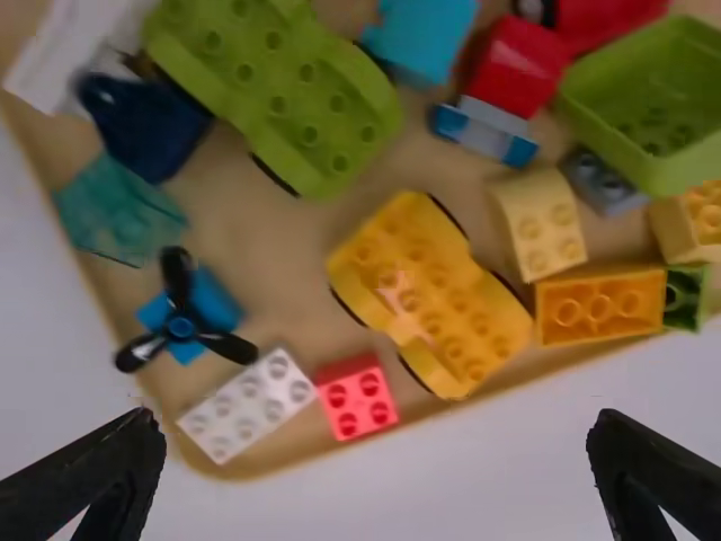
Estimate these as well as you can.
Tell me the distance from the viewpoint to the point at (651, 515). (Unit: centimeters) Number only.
8.0

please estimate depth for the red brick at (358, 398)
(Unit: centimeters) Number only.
20.9

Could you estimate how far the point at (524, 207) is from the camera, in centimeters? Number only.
19.7

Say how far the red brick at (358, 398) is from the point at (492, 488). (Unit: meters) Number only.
0.115

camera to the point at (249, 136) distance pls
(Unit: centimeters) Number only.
17.2

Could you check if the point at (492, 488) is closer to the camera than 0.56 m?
yes

